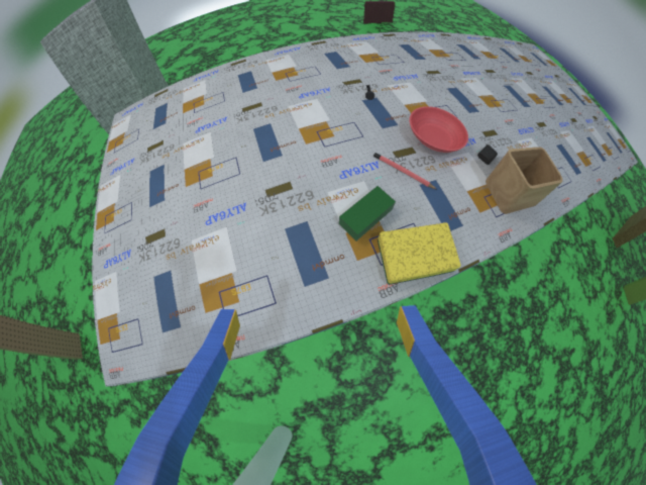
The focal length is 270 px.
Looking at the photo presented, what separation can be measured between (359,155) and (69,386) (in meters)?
2.095

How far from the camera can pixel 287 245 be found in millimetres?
367

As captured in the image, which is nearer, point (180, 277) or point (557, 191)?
point (180, 277)

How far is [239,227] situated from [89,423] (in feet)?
5.931

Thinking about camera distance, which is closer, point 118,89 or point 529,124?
point 529,124

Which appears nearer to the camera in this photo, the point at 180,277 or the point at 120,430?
the point at 180,277

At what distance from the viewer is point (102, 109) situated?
799 millimetres

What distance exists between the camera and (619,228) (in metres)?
1.280

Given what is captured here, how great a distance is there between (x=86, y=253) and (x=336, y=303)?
6.291 feet

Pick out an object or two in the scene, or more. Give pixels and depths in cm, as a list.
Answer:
- plug (488, 155): 40.3 cm
- bowl (438, 129): 44.0 cm
- pencil (404, 170): 40.0 cm
- sponge (418, 253): 33.1 cm
- bolt (369, 93): 46.1 cm
- bin (514, 184): 32.9 cm

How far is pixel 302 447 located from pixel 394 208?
1131mm

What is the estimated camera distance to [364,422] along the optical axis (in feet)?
3.232

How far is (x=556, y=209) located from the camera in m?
0.379

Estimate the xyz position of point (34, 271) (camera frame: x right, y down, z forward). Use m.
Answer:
(-2.407, 0.240, 1.283)

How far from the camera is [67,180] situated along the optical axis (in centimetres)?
160.5

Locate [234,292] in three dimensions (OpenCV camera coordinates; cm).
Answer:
(-11.9, 6.7, 34.3)

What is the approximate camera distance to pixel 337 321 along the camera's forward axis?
32.6 cm

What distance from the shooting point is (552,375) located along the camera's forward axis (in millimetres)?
973
